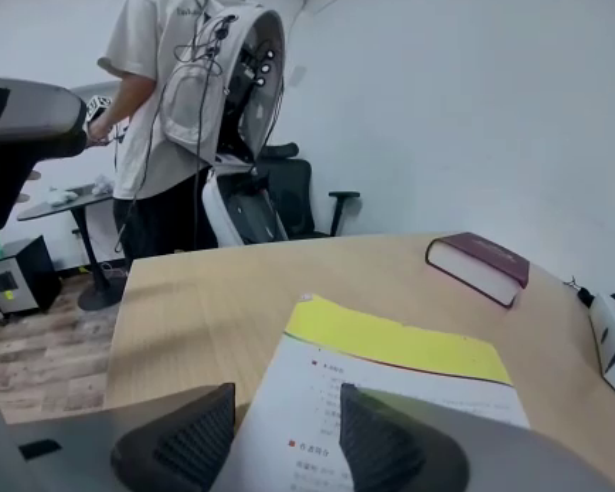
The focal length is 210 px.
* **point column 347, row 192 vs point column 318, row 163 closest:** point column 347, row 192
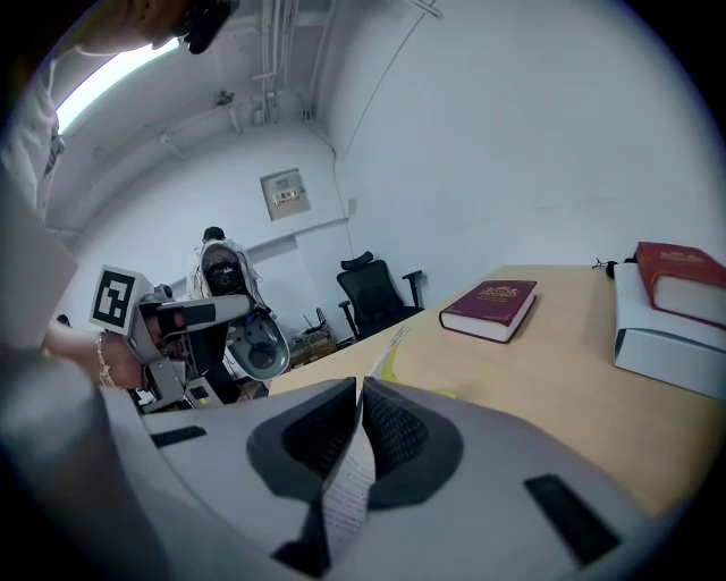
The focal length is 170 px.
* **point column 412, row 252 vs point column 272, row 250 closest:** point column 412, row 252
